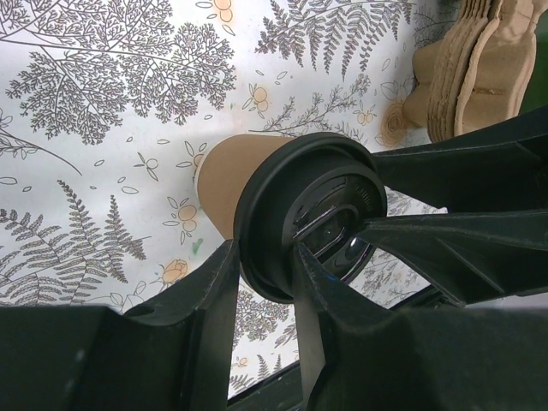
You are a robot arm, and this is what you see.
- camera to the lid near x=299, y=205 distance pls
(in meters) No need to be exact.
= 0.14
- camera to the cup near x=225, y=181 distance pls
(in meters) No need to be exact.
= 0.18
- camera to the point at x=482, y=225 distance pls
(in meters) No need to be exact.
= 0.15
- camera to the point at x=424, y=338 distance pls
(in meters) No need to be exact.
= 0.03
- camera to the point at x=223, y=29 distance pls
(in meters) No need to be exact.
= 0.20
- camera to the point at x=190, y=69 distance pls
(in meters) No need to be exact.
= 0.20
